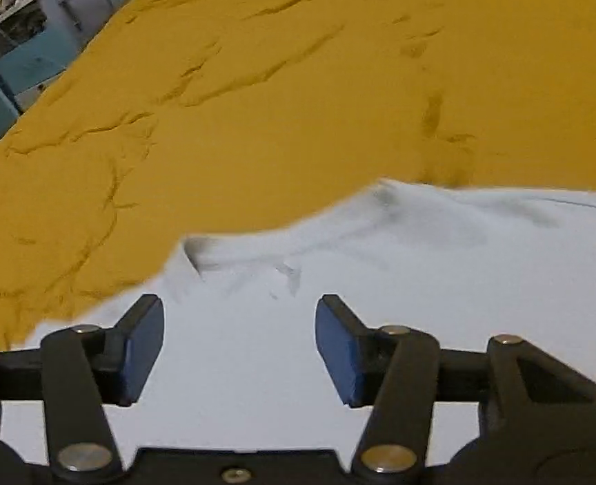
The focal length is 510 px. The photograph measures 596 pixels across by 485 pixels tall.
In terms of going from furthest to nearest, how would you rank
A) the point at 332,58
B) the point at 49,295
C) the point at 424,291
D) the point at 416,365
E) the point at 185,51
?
the point at 185,51 > the point at 332,58 > the point at 49,295 > the point at 424,291 > the point at 416,365

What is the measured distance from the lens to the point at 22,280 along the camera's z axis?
0.43m

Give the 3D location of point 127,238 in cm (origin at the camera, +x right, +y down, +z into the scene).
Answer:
(-14.6, -0.3, 42.3)

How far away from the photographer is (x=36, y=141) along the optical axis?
693 millimetres

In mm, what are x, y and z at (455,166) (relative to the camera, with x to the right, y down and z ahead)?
(111, -51, 343)

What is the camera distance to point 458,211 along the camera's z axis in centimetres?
29.1

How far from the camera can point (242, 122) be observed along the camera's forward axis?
50.7 cm

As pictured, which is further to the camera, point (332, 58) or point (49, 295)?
point (332, 58)

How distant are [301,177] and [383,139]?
7.3 centimetres

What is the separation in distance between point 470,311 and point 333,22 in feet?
1.65

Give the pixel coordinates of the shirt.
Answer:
(442, 331)

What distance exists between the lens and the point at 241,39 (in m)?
0.71

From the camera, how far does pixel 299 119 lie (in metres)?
0.47

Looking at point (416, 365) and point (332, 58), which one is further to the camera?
point (332, 58)

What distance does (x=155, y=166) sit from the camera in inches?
19.76

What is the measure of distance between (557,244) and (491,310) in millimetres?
52

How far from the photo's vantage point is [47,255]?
446 mm

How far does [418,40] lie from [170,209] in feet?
1.01
